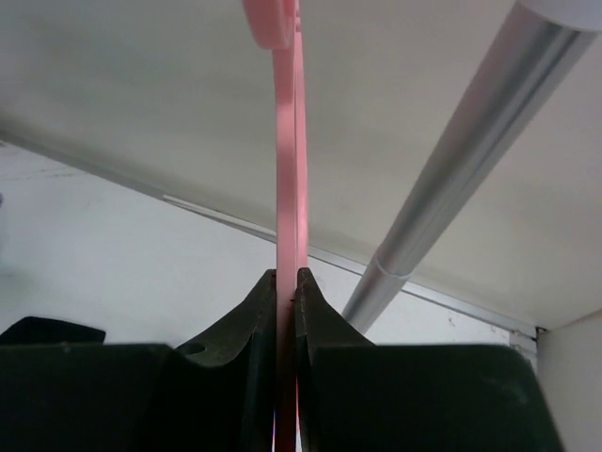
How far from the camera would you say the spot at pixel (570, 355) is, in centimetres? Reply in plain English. The range from the camera to the spot at pixel (570, 355) is 63.8 centimetres.
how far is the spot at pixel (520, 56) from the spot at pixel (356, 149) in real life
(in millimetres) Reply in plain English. The spot at pixel (356, 149) and the spot at pixel (520, 56) are 401 millimetres apart.
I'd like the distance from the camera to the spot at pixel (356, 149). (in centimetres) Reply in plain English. The camera sees the spot at pixel (356, 149) at a depth of 48.8 centimetres.
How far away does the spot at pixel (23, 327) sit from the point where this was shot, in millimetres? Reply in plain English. Along the camera's viewing axis, the spot at pixel (23, 327) is 536 millimetres out.
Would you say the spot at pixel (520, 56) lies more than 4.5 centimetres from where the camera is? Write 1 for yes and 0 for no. 1
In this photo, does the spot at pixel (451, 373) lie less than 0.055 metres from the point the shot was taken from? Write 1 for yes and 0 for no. 1
